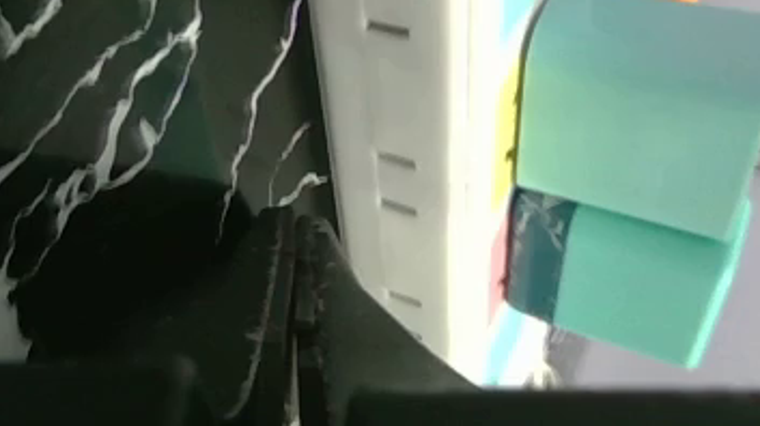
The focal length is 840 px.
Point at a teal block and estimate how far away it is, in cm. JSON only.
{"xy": [649, 93], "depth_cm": 14.6}
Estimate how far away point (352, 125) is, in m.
0.153
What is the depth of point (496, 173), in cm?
16.3
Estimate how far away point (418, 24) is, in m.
0.130
